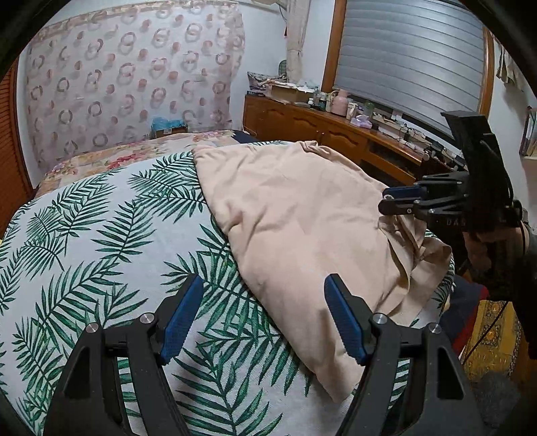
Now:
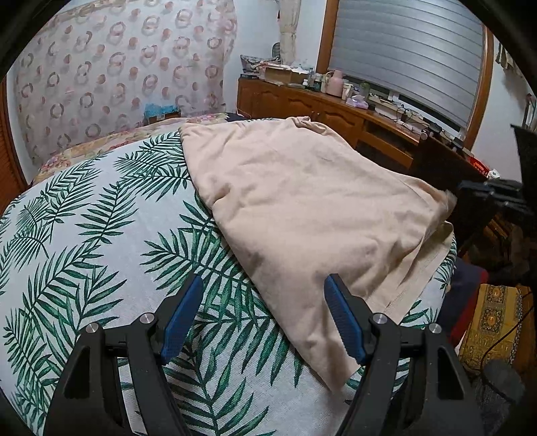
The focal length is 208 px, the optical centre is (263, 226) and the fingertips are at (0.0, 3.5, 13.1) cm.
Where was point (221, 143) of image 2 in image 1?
[234, 167]
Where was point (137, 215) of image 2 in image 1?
[155, 236]
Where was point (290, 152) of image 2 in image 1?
[298, 178]
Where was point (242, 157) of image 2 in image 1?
[254, 183]
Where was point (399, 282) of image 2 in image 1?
[400, 301]
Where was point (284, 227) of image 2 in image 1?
[294, 251]
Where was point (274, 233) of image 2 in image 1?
[284, 257]
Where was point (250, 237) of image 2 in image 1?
[264, 261]
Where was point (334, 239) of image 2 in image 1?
[339, 263]
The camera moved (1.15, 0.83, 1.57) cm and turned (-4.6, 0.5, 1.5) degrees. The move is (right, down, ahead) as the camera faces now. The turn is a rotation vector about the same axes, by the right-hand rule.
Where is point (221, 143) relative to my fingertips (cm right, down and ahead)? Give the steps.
In image 1: (234, 167)
Lens distortion: small
Without the rotation = (234, 167) rotated by (4.6, -0.5, -1.5) degrees = (230, 149)
Parallax in x = 230 − 221 = 9 px, too small to triangulate
Depth by eye ≈ 27.1 cm
Right of the camera ≈ -5.9 cm
Down from the camera ≈ -11.7 cm
From the fingertips = (right, down, depth) − fingertips = (-5.9, -11.7, 27.1) − (0.0, 3.5, 13.1) = (-5.9, -15.2, 14.0) cm
Between the fingers? no
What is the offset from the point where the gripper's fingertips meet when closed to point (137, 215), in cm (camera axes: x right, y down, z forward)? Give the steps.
In image 1: (155, 236)
Lens distortion: too large to triangulate
Depth by eye ≈ 17.9 cm
Right of the camera ≈ -12.5 cm
Down from the camera ≈ -1.0 cm
From the fingertips = (right, down, depth) − fingertips = (-12.5, -1.0, 17.9) − (0.0, 3.5, 13.1) = (-12.5, -4.5, 4.8) cm
Between the fingers? no
